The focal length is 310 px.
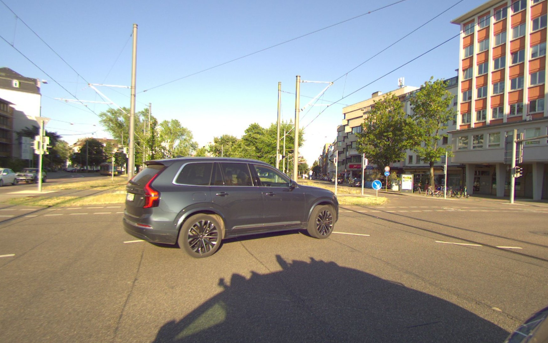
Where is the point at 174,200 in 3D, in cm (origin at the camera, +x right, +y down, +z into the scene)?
(-164, 46, 514)

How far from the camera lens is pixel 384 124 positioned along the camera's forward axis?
159 ft

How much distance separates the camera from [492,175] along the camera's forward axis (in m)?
44.0

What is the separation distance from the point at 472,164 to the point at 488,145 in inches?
198

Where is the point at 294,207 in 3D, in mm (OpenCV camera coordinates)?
(438, 741, 6666)

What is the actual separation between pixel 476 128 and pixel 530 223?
33.7m

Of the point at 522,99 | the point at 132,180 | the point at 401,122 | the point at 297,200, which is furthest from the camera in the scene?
the point at 401,122

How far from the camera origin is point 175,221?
17.1 ft

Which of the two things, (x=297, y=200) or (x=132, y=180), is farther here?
(x=297, y=200)

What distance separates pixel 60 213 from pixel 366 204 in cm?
1352

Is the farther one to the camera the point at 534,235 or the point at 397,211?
the point at 397,211

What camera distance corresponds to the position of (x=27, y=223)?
28.2ft

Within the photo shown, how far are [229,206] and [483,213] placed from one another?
1246cm

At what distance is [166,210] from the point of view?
5.06 metres

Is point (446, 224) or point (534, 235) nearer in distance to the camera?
point (534, 235)

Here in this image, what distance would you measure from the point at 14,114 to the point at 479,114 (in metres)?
101

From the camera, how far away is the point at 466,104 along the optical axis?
41.2 meters

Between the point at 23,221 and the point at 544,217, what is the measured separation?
18204 millimetres

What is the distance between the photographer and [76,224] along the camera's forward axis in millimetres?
8271

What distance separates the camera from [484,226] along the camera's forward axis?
10.0 meters

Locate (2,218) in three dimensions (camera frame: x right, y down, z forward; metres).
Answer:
(-8.30, 1.39, 9.50)

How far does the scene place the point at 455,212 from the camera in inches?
536

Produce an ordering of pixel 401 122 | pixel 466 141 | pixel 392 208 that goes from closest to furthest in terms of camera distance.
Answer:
pixel 392 208 < pixel 466 141 < pixel 401 122
